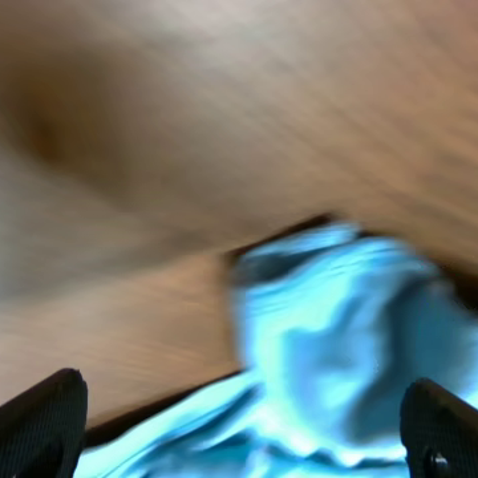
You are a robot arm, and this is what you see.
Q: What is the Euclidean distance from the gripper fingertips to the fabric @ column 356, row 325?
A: 85 mm
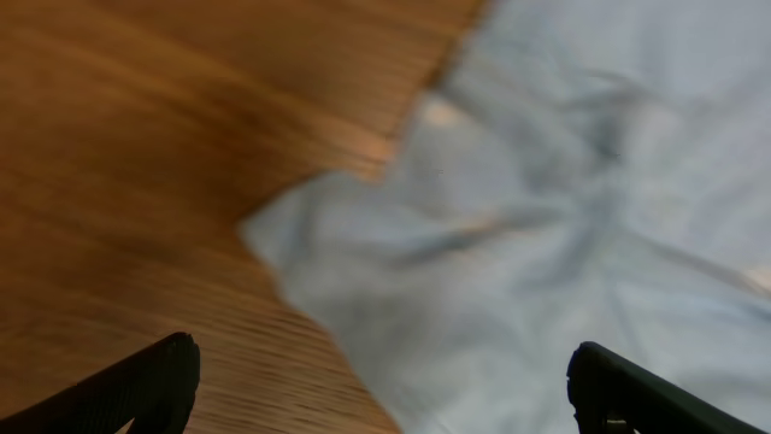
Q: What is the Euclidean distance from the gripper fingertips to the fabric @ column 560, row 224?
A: 119 mm
